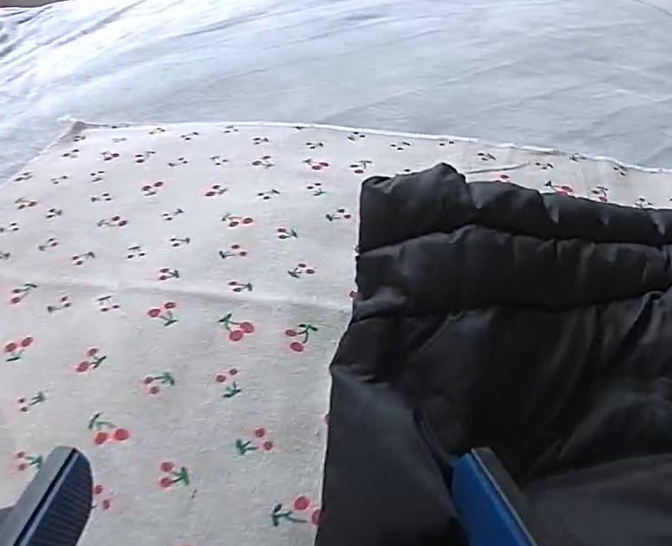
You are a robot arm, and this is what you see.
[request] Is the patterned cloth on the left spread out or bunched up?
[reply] Spread out
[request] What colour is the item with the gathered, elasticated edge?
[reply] The item with the gathered edge is black.
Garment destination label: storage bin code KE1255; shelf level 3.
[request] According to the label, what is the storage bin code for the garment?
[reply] KE1255
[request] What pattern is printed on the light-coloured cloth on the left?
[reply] The cloth is printed with small pairs of red cherries with green stems and leaves.
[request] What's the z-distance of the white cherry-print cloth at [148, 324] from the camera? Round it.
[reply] 24 cm
